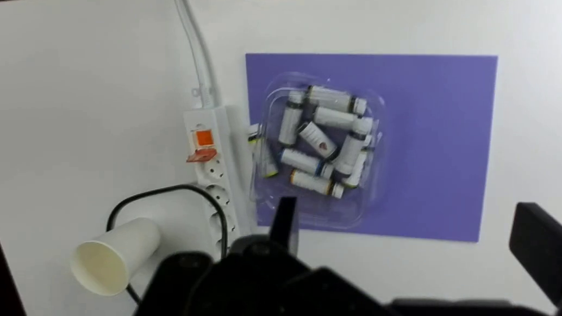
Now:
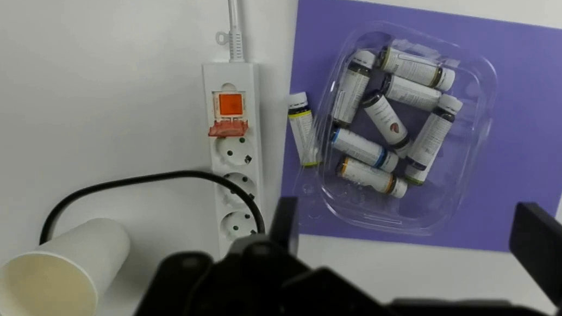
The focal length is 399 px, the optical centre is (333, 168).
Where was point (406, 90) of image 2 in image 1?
[327, 117]
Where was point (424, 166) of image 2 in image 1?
[347, 174]
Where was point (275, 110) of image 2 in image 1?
[241, 137]
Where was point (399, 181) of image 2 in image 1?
[336, 186]
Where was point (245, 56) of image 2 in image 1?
[215, 101]
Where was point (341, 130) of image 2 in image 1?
[286, 150]
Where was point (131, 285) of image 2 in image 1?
hidden
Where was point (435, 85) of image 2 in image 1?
[351, 110]
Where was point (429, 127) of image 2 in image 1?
[345, 145]
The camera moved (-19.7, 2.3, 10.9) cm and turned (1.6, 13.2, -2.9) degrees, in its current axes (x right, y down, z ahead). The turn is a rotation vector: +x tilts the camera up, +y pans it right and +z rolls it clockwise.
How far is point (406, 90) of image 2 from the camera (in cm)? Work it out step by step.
In image 1: (327, 117)
Lens distortion: small
Corrected for the turn = (327, 117) rotated by (-1.6, -13.2, 2.9) degrees = (236, 124)
Parallax in x = 236 − 406 = -170 px
Pixels from centre = 236 − 333 = -97 px
Depth = (focal length × move right − pixels from centre × move ahead) / parallax = (399 × (-19.7) − (-97) × 10.9) / (-170) = (-7860.3 − (-1057.3)) / (-170) = -6803 / (-170) = 40.0 cm
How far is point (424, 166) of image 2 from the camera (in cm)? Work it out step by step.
In image 1: (347, 174)
Lens distortion: small
Corrected for the turn = (347, 174) rotated by (-1.6, -13.2, 2.9) degrees = (253, 184)
Parallax in x = 253 − 424 = -171 px
Pixels from centre = 253 − 333 = -80 px
Depth = (focal length × move right − pixels from centre × move ahead) / parallax = (399 × (-19.7) − (-80) × 10.9) / (-171) = (-7860.3 − (-872)) / (-171) = -6988.3 / (-171) = 40.9 cm
